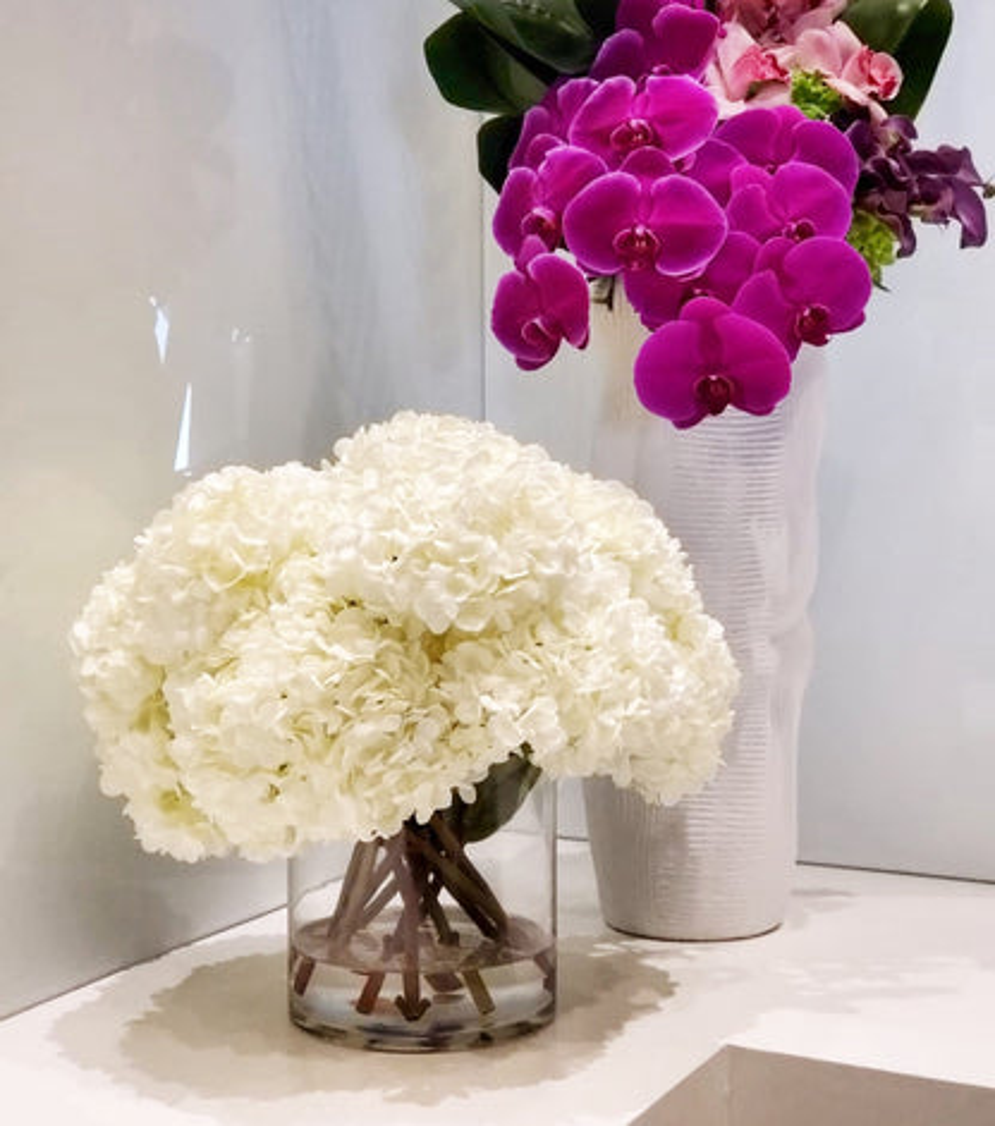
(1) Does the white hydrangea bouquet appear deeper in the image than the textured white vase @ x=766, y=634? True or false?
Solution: False.
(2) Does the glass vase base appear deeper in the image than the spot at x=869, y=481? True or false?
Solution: False.
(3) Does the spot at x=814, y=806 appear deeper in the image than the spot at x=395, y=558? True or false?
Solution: True.
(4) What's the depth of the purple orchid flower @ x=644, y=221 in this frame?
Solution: 5.7 feet.
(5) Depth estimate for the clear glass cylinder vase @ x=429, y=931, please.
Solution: 5.6 feet.
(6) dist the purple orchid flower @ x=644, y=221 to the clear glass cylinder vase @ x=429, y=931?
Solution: 1.4 feet.
